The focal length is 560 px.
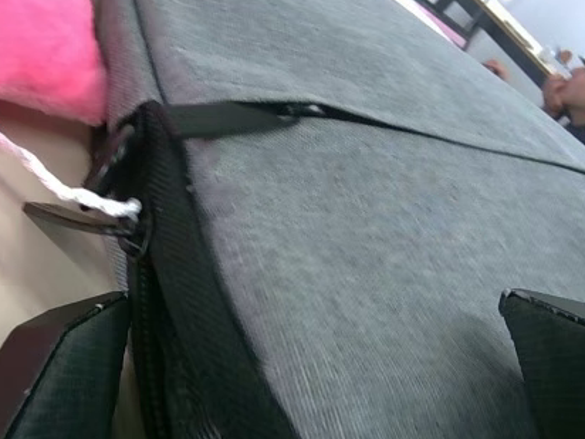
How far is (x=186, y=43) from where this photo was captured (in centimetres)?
13.4

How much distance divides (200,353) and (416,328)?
40 mm

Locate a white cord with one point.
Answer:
(50, 175)

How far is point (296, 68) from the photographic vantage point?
0.492 ft

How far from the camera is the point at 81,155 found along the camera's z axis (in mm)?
147

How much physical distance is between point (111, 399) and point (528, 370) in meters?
0.067

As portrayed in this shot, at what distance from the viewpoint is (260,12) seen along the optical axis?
16.8 centimetres

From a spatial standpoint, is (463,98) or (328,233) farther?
(463,98)

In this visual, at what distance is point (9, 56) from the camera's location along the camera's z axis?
11.7 cm

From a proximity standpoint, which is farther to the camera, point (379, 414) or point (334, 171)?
point (334, 171)

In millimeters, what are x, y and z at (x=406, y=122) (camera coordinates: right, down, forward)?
(31, -26, 157)

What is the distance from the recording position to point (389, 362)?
90 millimetres

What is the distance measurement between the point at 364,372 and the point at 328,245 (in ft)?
0.084

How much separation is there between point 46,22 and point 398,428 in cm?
11.1

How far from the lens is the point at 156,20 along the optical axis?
0.455 ft

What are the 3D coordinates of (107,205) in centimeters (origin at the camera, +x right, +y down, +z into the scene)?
(-3.2, -0.2, 9.7)

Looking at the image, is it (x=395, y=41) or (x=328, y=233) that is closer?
(x=328, y=233)

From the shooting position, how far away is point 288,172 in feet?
0.368
